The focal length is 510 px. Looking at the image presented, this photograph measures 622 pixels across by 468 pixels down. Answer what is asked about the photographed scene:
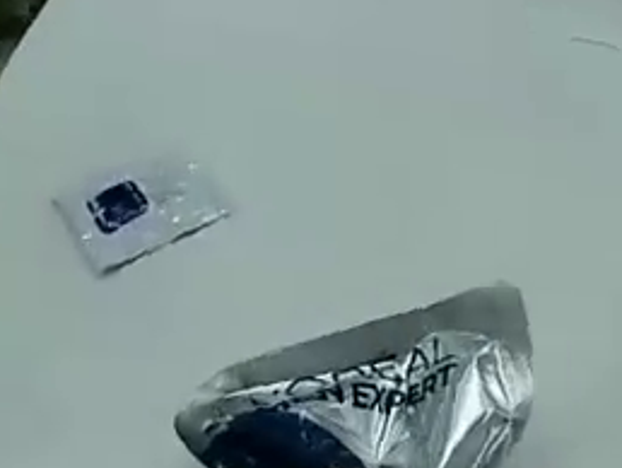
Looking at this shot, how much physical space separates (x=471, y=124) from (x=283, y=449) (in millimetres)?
215

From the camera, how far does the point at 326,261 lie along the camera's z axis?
180mm

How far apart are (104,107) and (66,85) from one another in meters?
0.048

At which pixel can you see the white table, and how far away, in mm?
(403,104), 274 mm

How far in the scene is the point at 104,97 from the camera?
264 millimetres

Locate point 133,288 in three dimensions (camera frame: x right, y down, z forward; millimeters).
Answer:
(-60, 17, 165)

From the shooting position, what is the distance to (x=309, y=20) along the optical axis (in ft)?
1.228

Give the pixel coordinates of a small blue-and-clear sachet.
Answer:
(136, 206)

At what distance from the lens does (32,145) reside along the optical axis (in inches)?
8.97

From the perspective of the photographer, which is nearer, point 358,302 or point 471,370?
point 471,370

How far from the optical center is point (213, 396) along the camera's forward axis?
116 millimetres

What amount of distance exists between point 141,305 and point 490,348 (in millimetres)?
109

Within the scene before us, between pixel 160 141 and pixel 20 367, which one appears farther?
pixel 160 141

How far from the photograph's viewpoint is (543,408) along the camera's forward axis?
0.137 meters

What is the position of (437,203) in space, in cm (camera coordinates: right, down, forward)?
(5.3, -1.3, 21.0)

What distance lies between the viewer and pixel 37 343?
0.474 ft

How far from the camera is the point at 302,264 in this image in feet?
0.585

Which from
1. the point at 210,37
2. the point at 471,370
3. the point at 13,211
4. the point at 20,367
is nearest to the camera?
the point at 471,370

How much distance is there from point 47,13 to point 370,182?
374 mm
